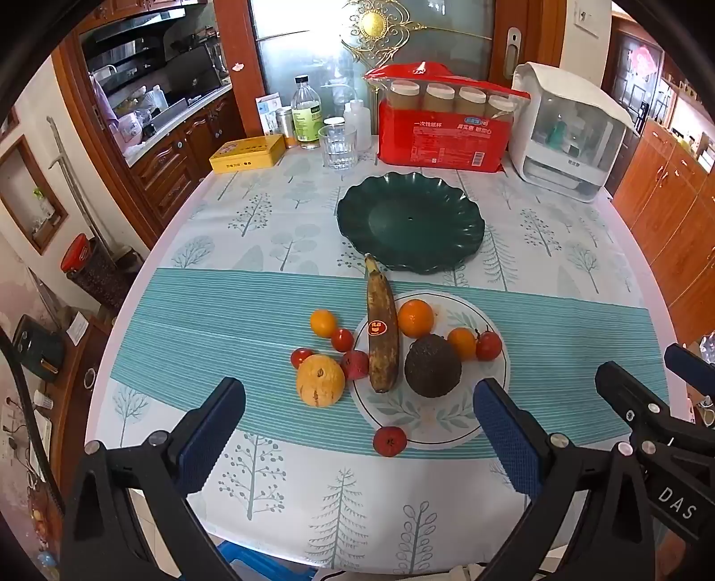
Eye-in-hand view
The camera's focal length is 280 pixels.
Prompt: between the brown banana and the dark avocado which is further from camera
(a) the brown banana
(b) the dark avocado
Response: (a)

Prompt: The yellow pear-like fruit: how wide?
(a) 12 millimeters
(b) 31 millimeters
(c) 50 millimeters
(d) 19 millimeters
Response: (c)

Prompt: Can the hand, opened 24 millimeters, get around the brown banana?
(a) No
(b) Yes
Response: (a)

